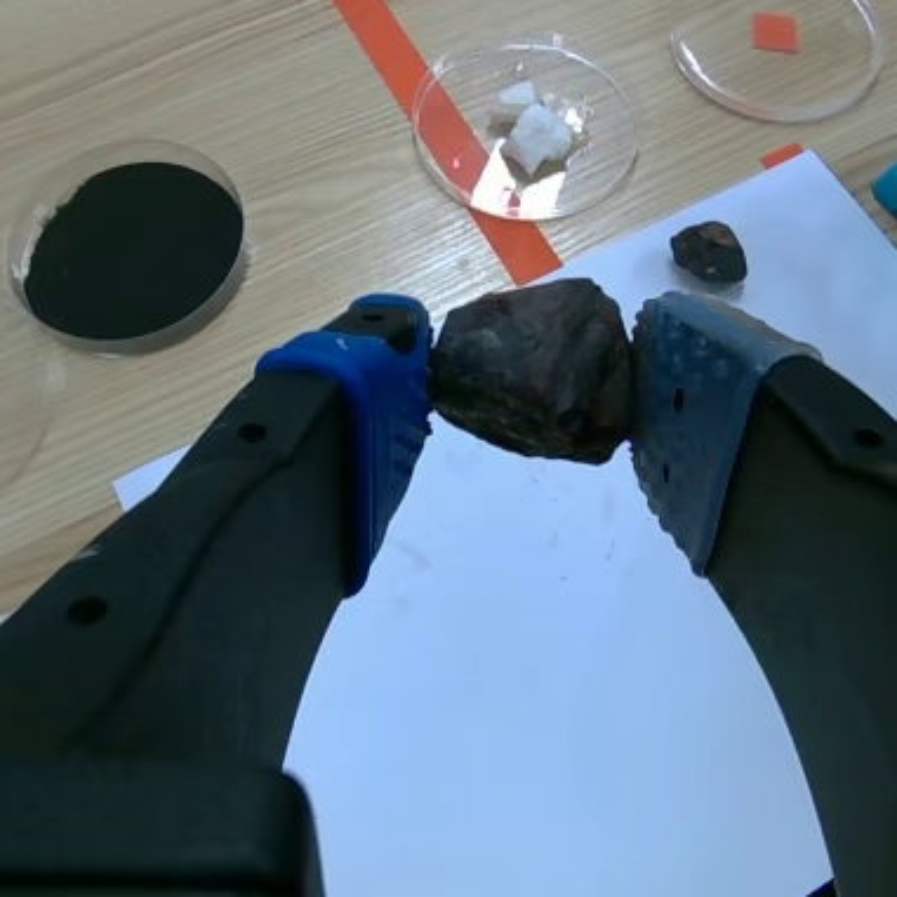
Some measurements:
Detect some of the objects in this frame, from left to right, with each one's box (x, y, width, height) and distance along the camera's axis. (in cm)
black powder: [24, 162, 221, 179], 34.7 cm
petri dish: [412, 33, 228, 188], 37.6 cm
orange square sticker: [753, 12, 47, 42], 40.3 cm

